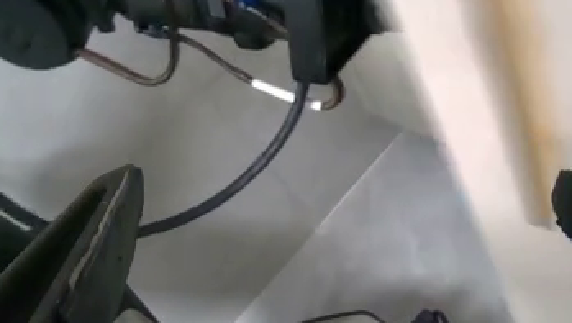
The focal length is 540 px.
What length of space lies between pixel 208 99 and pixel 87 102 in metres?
0.169

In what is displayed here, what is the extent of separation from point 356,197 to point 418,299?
0.244m

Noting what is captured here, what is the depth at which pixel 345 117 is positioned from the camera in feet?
3.129

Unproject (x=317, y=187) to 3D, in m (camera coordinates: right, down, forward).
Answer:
(0.058, 0.049, 0.981)

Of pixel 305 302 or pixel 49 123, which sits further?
pixel 305 302

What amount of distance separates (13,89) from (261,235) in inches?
18.34

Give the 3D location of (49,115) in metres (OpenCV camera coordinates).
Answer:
(-0.286, -0.055, 0.670)

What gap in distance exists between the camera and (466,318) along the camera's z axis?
0.766 m

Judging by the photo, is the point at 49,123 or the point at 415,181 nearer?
the point at 49,123

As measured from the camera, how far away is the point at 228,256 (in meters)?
0.925

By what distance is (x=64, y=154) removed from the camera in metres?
0.698

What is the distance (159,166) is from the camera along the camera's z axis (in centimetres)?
78.2

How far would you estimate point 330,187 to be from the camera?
3.279 feet

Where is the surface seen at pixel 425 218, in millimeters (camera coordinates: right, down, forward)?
(239, 99, 902)

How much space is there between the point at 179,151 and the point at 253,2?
54.1 centimetres

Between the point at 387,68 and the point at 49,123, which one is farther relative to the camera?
the point at 387,68

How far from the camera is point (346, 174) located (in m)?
1.010

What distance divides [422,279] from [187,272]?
385 mm

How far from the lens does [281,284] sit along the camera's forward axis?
3.208 ft

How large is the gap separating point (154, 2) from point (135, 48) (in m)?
0.442

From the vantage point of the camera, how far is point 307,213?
99.4 centimetres
